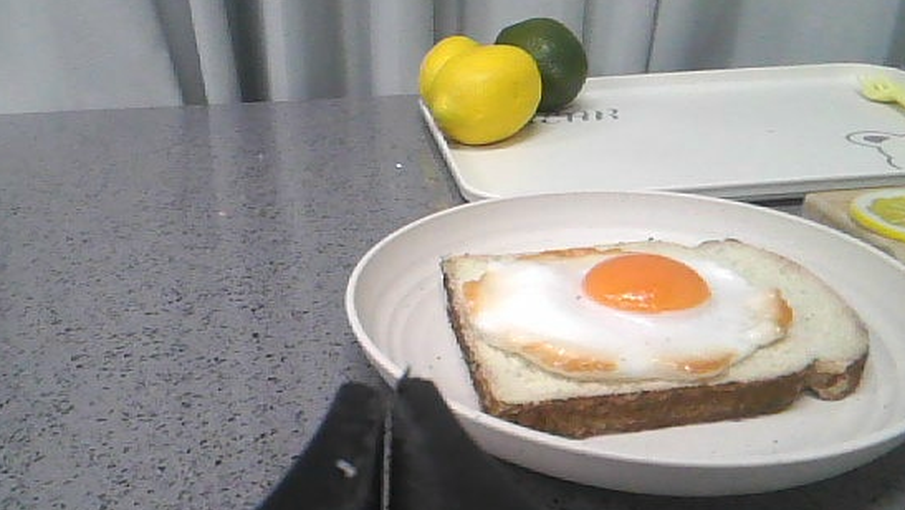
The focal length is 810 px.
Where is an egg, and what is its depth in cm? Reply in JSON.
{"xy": [588, 313], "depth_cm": 27.4}
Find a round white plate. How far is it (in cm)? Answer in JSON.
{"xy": [654, 462], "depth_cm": 19.8}
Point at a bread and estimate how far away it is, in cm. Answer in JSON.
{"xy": [819, 360], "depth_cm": 25.7}
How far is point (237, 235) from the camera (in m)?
0.422
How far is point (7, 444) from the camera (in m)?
0.265
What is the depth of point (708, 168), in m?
0.479
